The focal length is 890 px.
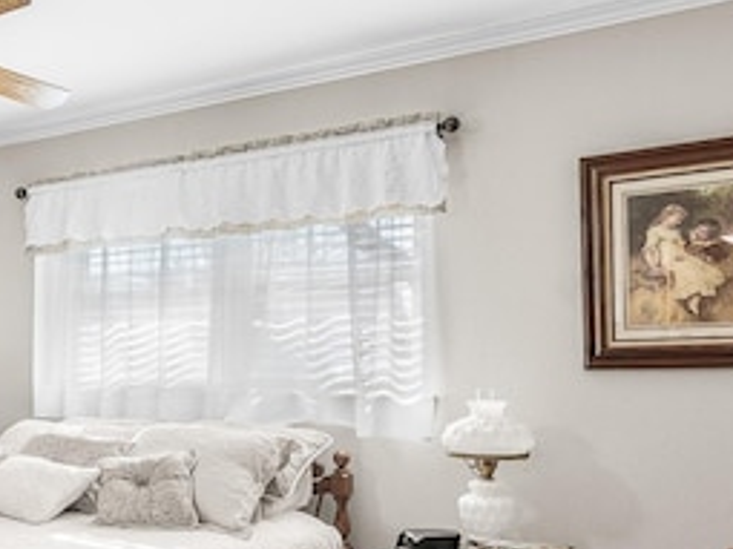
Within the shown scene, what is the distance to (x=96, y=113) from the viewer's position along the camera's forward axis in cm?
421

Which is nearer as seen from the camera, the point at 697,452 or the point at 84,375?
the point at 697,452

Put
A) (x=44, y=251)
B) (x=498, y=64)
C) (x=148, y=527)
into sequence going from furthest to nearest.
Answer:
(x=44, y=251), (x=498, y=64), (x=148, y=527)

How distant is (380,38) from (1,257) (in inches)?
89.6

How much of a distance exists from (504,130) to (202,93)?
1345 mm

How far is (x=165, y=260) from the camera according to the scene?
4.02 meters

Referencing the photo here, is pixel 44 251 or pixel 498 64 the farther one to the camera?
pixel 44 251

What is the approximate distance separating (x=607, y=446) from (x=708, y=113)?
114 centimetres

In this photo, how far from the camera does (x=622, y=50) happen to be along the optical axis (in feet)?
11.1

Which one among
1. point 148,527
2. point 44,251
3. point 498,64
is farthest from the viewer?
point 44,251

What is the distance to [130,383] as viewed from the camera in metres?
4.01

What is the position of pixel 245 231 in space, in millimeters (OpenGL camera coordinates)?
(-530, 182, -3827)

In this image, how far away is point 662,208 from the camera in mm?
3248

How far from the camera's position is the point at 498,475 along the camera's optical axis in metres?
3.35

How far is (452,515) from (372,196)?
1263 mm

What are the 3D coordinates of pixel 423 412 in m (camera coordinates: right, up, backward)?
(0.20, -0.53, -3.47)

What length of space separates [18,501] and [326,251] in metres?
1.58

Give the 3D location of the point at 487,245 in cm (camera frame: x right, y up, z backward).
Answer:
(41, 9, -347)

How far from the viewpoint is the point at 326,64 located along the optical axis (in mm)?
3751

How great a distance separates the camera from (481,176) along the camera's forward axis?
3.51 meters

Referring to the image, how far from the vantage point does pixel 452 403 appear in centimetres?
345

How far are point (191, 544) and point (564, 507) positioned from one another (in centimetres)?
133

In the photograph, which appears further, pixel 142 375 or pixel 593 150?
pixel 142 375
